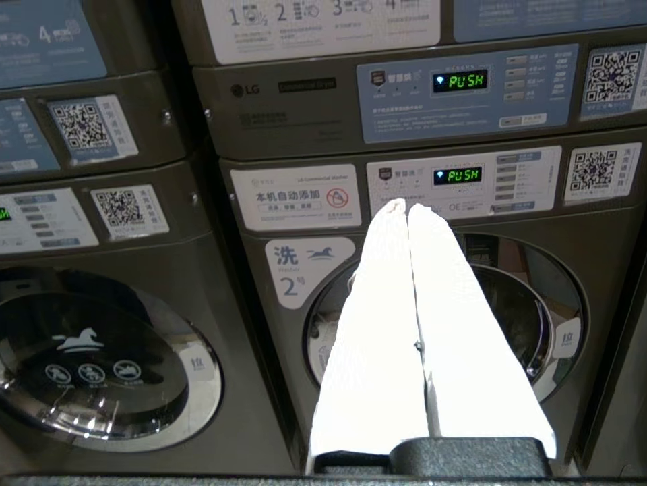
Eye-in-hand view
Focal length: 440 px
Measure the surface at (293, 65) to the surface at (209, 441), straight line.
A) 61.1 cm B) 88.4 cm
B
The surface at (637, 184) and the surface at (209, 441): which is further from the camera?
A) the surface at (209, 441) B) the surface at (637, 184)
A
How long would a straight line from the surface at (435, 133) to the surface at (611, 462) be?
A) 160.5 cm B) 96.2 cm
B
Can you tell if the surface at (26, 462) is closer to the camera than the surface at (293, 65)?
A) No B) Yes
A
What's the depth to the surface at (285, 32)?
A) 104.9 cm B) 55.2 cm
B
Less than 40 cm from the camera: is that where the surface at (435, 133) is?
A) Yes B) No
B
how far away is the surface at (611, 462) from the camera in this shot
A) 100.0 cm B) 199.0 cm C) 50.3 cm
A
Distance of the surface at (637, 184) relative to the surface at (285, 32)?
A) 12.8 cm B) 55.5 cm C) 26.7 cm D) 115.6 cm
B
